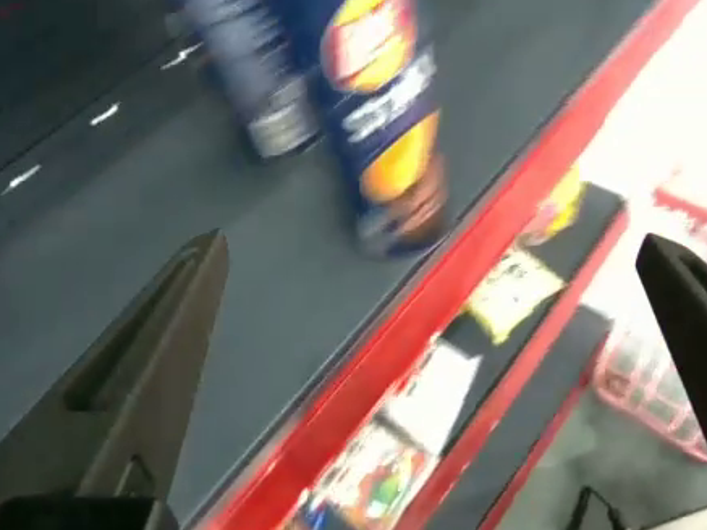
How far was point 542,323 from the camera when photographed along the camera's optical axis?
2.388 feet

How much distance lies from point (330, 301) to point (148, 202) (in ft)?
0.645

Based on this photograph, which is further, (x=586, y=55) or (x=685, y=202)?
(x=685, y=202)

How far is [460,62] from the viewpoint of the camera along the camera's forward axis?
447 mm

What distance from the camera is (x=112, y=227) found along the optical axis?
440mm

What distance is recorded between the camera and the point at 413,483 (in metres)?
0.650

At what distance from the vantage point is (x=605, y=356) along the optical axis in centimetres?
103.3

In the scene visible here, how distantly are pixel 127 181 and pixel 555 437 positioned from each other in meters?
0.970

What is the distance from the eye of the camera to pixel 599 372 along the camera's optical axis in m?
1.025

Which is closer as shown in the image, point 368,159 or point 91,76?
point 368,159

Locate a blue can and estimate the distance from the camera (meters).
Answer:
(382, 104), 0.241 meters

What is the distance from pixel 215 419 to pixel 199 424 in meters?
0.010

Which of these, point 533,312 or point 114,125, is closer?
point 114,125

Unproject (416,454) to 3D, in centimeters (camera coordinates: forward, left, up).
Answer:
(66.2, -8.1, -24.3)

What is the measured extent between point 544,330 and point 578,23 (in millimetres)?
431

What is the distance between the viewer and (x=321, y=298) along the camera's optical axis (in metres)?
0.350

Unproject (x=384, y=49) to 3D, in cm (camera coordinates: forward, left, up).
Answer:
(22.2, -1.3, 9.0)

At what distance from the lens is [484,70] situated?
43.3cm
